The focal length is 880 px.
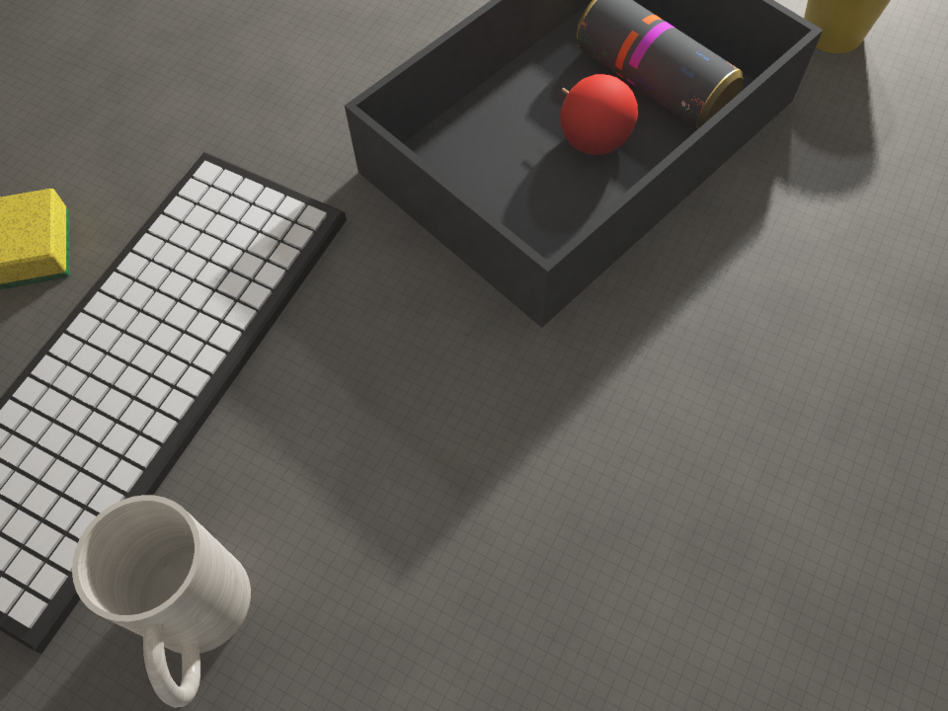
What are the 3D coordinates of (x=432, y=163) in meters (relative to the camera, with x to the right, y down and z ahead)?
(-0.033, -0.152, 0.698)

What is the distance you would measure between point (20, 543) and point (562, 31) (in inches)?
22.70

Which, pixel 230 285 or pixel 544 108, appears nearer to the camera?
pixel 230 285

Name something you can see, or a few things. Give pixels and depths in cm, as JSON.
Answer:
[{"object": "keyboard", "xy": [141, 371], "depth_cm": 60.6}]

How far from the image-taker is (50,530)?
0.553 meters

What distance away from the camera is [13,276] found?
25.29 inches

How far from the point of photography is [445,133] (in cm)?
71.1

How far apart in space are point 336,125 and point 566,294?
250 millimetres

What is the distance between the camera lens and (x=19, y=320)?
64.2 centimetres

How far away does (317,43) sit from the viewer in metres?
0.763

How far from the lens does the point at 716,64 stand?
66.9 centimetres

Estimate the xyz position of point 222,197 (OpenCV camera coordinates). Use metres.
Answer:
(-0.191, -0.120, 0.669)

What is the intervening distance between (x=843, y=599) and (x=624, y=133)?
0.360m

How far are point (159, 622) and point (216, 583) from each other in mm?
38

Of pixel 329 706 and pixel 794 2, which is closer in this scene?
pixel 329 706

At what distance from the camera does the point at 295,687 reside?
1.720 ft

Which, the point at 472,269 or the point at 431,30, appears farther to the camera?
the point at 431,30

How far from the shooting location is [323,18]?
77.7 cm
